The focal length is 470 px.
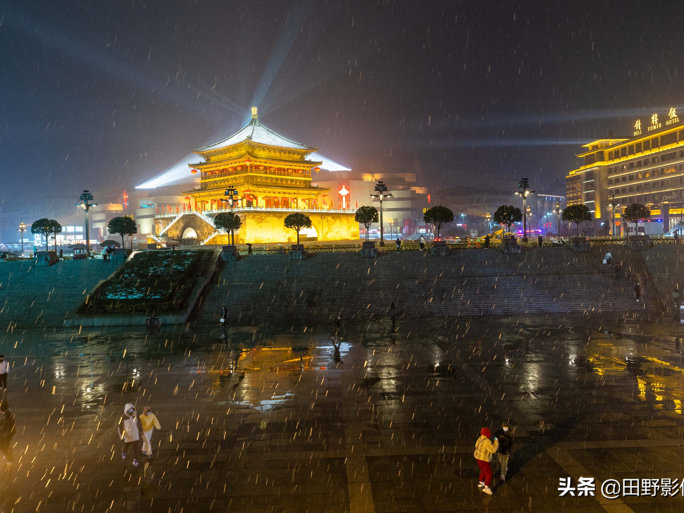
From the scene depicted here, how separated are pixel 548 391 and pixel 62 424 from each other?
11.9 meters

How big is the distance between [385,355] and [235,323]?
10180 mm

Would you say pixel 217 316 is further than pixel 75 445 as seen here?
Yes

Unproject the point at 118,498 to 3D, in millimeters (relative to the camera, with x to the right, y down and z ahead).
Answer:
(-3521, 3826, 7341)

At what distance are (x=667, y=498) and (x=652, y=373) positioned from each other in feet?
25.1

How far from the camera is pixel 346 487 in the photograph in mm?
7735

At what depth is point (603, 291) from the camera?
90.0 ft

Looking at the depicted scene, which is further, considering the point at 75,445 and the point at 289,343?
the point at 289,343

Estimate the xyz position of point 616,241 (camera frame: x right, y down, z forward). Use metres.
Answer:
(21.78, -1.23, 37.95)

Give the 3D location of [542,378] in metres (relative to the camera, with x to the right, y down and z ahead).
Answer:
(5.78, 3.51, 13.72)

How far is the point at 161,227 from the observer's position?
58.6 meters

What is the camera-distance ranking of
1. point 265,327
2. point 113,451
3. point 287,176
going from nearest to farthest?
point 113,451 → point 265,327 → point 287,176

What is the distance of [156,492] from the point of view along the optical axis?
754cm

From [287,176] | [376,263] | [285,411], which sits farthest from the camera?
[287,176]

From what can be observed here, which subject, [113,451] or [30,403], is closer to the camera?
[113,451]

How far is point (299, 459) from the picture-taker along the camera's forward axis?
28.7 feet

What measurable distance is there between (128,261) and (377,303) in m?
18.0

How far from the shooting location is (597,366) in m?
14.9

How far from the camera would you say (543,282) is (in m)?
28.6

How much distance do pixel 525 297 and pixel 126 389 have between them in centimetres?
2168

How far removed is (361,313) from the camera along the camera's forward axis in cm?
2558

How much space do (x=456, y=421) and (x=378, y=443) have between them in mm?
2130

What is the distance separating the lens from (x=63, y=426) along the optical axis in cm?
1041
